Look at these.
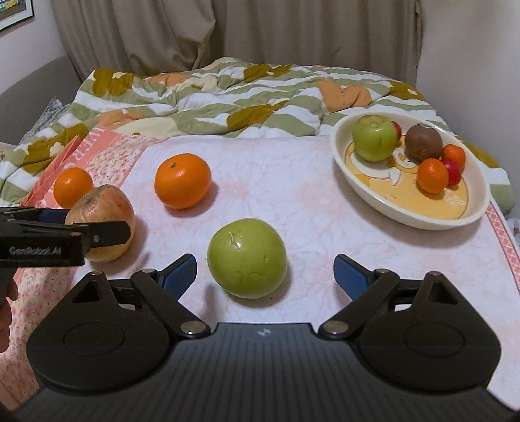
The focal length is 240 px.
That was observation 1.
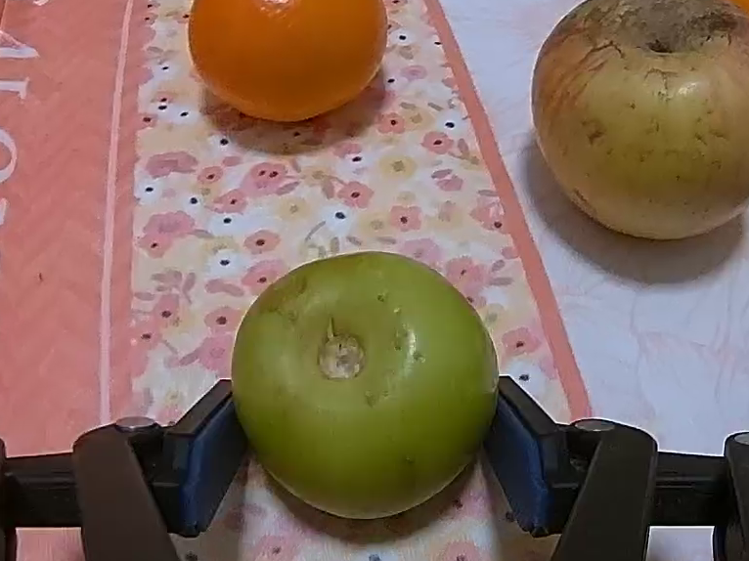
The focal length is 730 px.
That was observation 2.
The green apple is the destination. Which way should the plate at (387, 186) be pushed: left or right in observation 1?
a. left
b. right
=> a.
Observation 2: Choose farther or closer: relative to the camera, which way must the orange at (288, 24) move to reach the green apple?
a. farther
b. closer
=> b.
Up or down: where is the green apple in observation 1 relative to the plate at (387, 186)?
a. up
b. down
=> b.
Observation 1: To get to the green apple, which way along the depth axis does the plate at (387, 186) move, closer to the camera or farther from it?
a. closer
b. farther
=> a.
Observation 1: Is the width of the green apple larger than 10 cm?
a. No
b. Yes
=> a.
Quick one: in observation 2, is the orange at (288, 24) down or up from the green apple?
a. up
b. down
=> a.
